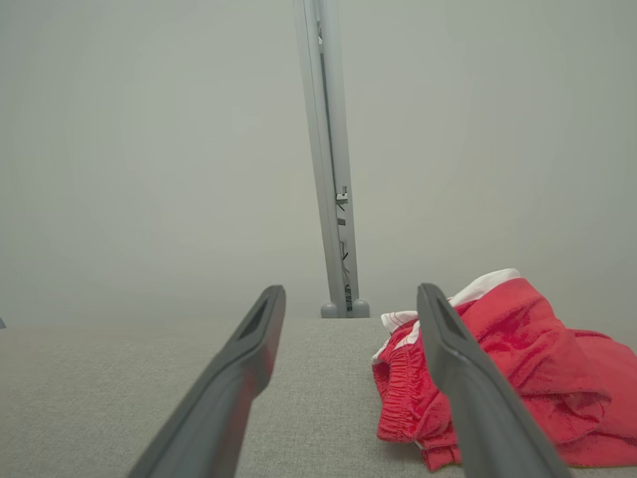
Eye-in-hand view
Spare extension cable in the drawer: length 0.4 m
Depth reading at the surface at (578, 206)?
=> 59.2 centimeters
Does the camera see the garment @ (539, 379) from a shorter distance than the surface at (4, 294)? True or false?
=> true
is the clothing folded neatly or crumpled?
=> It's crumpled in a loose heap.
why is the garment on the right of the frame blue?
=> It isn't blue, it's red with some white.
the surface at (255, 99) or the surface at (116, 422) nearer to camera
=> the surface at (116, 422)
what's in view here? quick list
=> gripper fingers, red and white garment, metal post, grey surface, pale wall
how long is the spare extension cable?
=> The spare extension cable is 0.4 m long.
